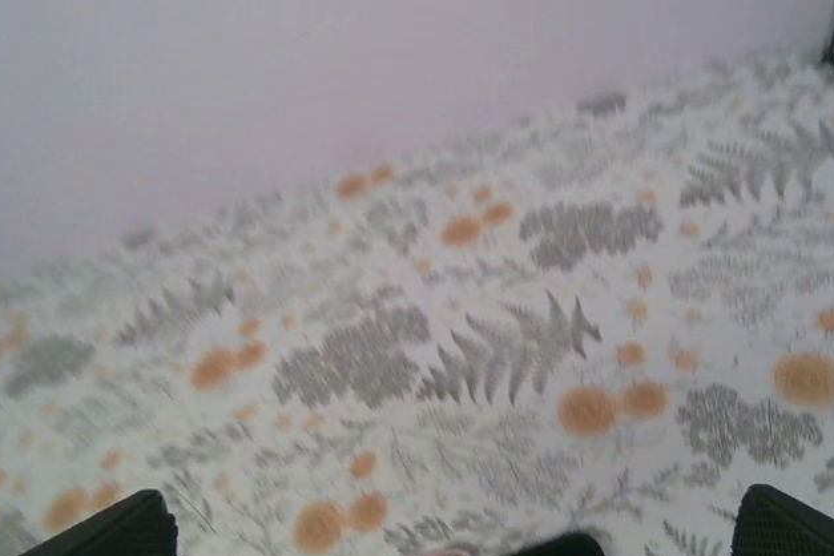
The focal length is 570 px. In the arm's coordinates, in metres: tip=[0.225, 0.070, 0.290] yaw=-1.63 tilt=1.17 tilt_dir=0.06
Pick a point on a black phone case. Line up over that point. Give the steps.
Black phone case: at (576, 538)
Going straight down, the gripper lands: below the picture
Offset right in the picture ≈ -0.007 m
Offset up in the picture ≈ 0.095 m
Picture right, in the arm's axes = (cos(yaw), sin(yaw)) = (cos(-1.63), sin(-1.63)) = (-0.059, -0.998)
Picture up, in the arm's axes = (-sin(yaw), cos(yaw)) = (0.998, -0.059)
Move = offset right × picture right + offset up × picture up = -0.007 × (-0.059, -0.998) + 0.095 × (0.998, -0.059) = (0.095, 0.001) m
Target = tip + move = (0.225, 0.070) + (0.095, 0.001) = (0.320, 0.071) m
Length of the move = √(0.095² + 0.001²) = 0.095 m
Lined up before moving (within 0.02 m)? 0.095 ≥ 0.02, so no
